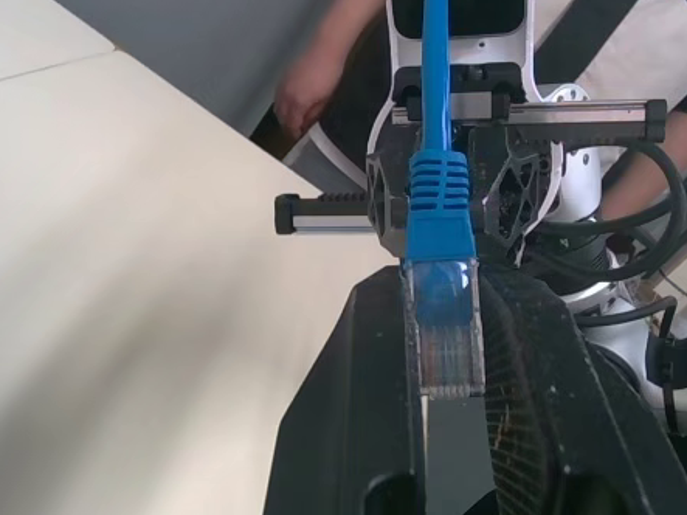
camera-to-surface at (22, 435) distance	27.9 centimeters
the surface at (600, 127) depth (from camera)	16.5 centimeters
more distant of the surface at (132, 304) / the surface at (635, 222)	The surface at (132, 304)
